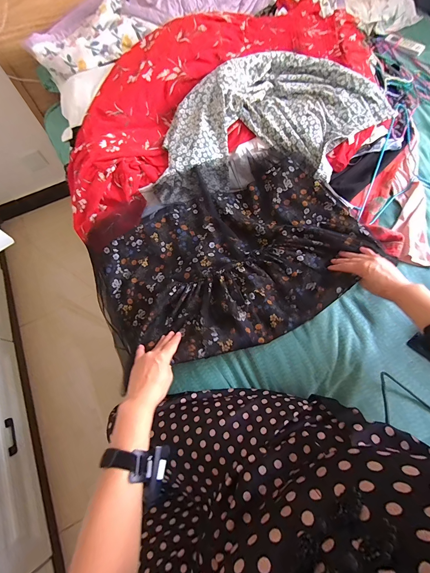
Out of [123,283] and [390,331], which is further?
[123,283]

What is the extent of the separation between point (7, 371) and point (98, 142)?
2.899 feet

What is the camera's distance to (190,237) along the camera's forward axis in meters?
0.661

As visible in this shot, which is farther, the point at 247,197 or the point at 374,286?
the point at 247,197

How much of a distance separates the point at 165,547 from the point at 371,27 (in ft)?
5.152

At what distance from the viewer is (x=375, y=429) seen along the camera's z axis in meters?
0.352

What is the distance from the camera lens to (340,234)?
595 millimetres

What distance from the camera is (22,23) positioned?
81.2cm

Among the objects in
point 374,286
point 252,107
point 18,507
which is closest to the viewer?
point 374,286

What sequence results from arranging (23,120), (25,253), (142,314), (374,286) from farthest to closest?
(25,253) → (23,120) → (142,314) → (374,286)

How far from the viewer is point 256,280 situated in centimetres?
56.5

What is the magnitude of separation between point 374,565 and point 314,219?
0.611 meters

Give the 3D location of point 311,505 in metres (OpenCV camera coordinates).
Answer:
(0.085, 0.192, 0.231)

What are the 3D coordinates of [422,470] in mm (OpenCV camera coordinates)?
(172, 152, 217)

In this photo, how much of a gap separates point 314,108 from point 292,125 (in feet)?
0.236

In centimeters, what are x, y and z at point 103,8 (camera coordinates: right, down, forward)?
(-32.2, -80.3, 74.7)

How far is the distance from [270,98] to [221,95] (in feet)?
0.447

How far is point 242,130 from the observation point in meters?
0.700

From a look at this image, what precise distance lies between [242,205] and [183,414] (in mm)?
513

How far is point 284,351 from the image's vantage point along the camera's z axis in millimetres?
558

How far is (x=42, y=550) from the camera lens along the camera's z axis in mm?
776

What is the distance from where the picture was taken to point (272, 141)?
68.8cm

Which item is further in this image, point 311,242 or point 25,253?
point 25,253
